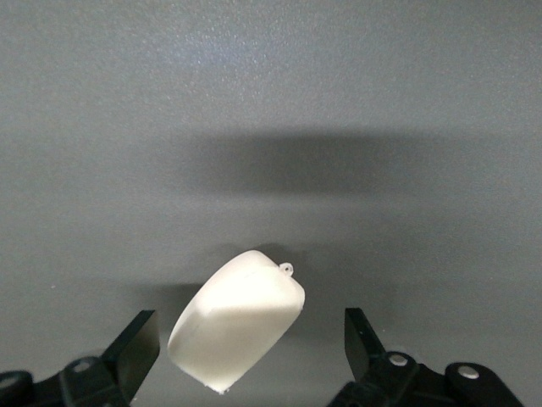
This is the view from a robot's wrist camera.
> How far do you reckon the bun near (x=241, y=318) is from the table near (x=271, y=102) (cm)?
9.8 cm
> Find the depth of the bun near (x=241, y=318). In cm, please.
14.2 cm
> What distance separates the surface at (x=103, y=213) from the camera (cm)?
16.6 cm
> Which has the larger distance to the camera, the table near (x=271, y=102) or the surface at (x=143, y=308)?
the surface at (x=143, y=308)
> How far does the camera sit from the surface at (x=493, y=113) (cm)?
15.2 cm
